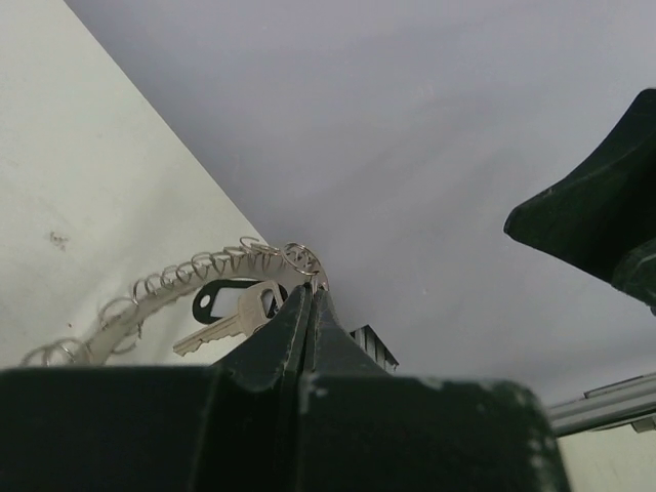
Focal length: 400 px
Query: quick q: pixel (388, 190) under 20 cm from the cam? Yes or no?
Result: No.
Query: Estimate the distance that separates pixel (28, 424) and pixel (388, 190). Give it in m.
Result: Around 0.441 m.
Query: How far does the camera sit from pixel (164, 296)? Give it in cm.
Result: Around 27.5 cm.
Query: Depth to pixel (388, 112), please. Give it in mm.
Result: Around 406 mm.
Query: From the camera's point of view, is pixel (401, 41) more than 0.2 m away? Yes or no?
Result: Yes.
